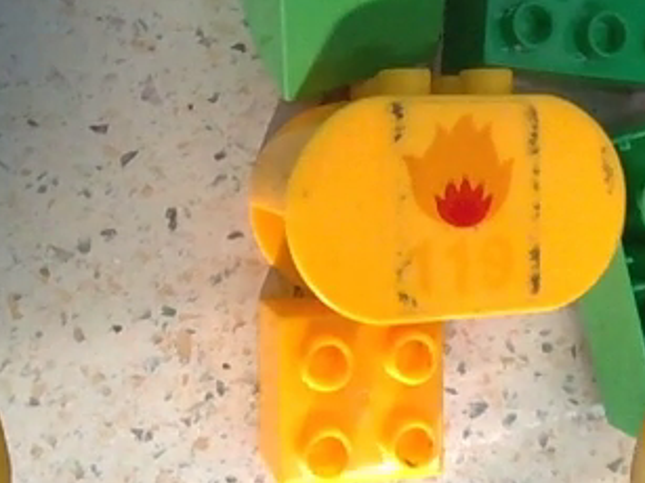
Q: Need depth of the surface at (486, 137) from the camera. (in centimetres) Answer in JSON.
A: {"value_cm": 13.9}
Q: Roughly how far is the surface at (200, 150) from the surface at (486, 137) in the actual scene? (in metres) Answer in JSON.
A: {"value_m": 0.055}
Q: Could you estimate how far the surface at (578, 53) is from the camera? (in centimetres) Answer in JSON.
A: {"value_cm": 15.6}
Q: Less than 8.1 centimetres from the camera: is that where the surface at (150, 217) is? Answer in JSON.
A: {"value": false}
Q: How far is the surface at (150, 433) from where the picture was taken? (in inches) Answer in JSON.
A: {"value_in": 6.3}
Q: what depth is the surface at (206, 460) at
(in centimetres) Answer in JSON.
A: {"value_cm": 16.5}
